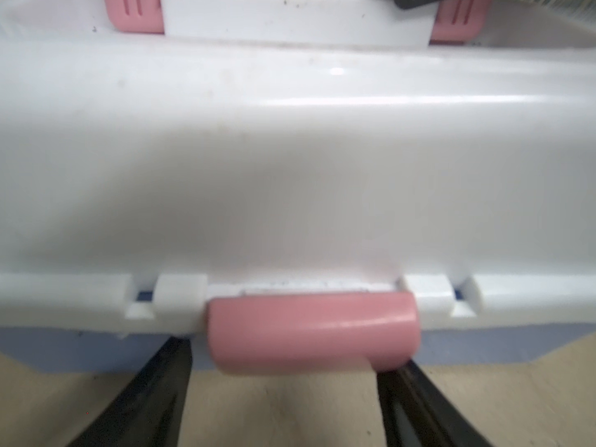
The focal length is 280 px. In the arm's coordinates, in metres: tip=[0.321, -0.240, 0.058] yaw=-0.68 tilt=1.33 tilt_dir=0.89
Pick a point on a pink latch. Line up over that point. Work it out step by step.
Pink latch: pixel (311, 332)
Where the gripper would land: (278, 351)
Gap right in the picture ≈ 0.007 m
Gap up in the picture ≈ -0.011 m (as if seen from straight overhead; perspective puts the point's pixel above the landing spot)
Picture right, in the arm's axes = (cos(yaw), sin(yaw)) = (cos(-0.68), sin(-0.68)) = (0.778, -0.629)
Picture up, in the arm's axes = (-sin(yaw), cos(yaw)) = (0.629, 0.778)
Move = gap right · picture right + gap up · picture up = 0.007 · (0.778, -0.629) + (-0.011) · (0.629, 0.778) = (-0.001, -0.013) m
New position = tip + move = (0.321, -0.240) + (-0.001, -0.013) = (0.320, -0.253) m
Length of the move = √((-0.001)² + (-0.013)²) = 0.013 m
Already lined up (within 0.02 m)? 0.013 < 0.02, so yes
